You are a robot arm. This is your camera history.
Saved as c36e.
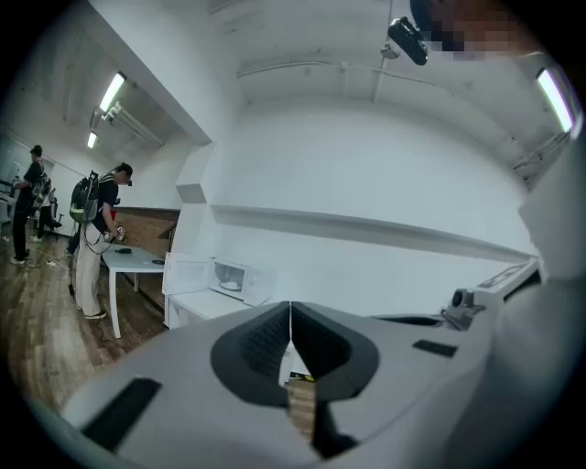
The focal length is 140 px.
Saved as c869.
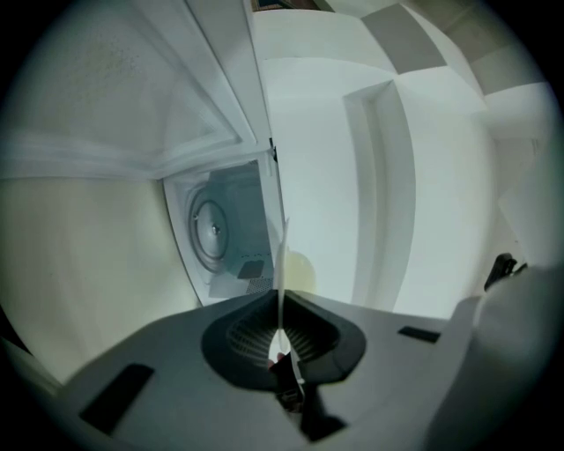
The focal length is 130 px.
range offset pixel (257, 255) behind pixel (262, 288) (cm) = 20.6
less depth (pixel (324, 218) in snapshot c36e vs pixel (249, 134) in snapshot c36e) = pixel (324, 218) in snapshot c36e
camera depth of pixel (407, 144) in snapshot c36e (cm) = 100.1
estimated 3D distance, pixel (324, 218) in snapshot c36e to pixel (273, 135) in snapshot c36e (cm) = 105.0
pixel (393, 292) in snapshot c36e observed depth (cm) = 93.4
